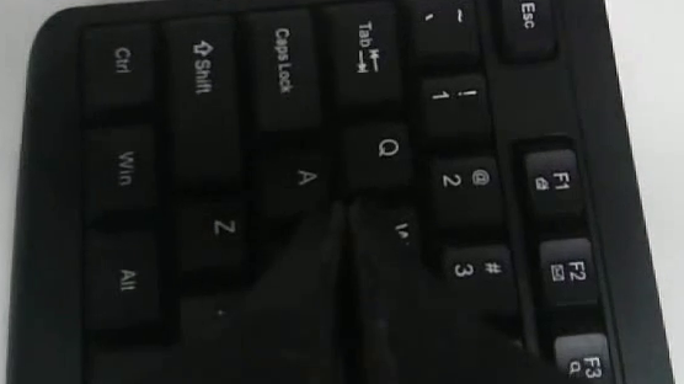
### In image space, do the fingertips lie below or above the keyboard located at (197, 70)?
below

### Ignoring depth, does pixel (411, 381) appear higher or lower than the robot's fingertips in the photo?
lower

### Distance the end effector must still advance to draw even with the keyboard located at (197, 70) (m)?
0.032 m

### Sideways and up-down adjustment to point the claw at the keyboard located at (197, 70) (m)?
0.033 m left / 0.033 m up

